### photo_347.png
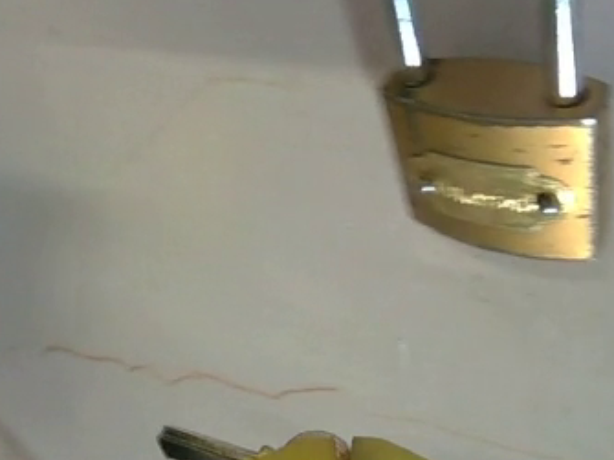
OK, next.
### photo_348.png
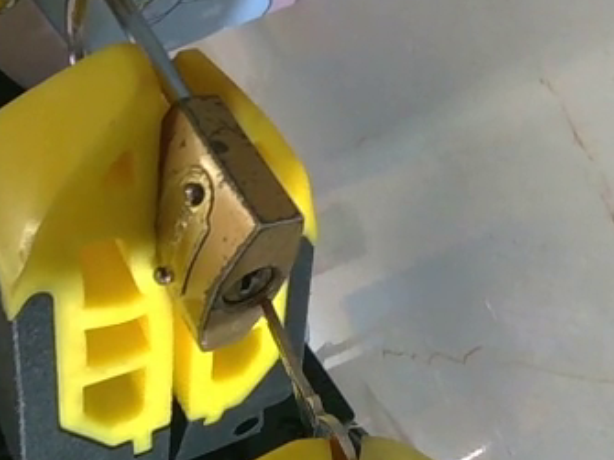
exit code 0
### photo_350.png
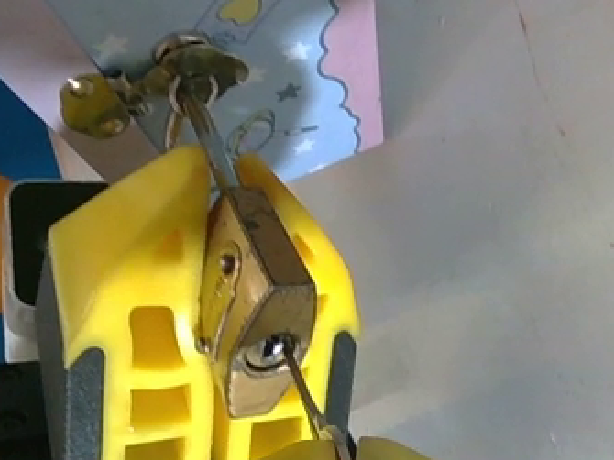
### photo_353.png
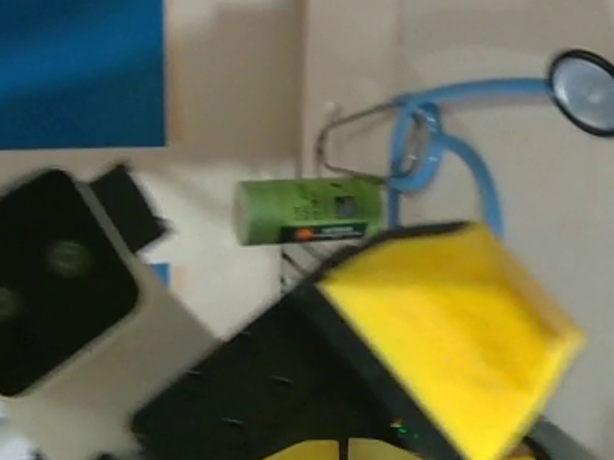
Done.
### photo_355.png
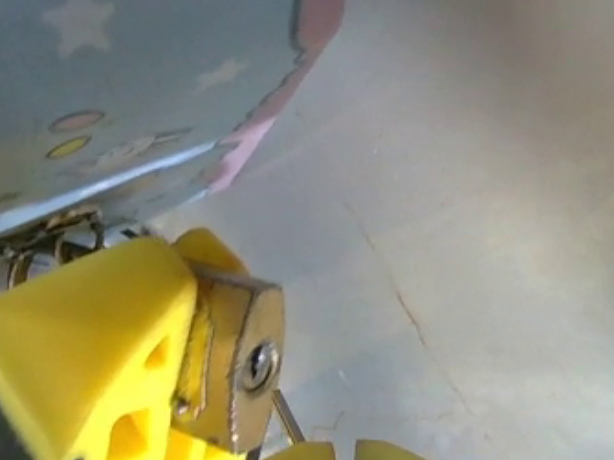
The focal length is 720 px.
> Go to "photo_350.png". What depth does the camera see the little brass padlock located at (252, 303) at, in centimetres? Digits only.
10.9
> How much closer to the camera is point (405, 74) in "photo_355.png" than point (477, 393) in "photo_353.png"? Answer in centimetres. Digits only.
2.2
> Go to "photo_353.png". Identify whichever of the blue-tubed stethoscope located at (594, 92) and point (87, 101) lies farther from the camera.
point (87, 101)
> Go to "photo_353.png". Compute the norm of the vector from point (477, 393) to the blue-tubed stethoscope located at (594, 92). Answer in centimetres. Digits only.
21.5
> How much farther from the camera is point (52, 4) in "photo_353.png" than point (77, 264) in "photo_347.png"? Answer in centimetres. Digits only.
48.7
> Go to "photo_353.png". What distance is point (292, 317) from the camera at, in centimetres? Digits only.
18.5
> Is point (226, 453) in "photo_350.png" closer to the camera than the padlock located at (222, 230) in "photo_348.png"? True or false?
False.
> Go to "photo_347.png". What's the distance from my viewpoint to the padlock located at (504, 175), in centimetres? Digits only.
9.4
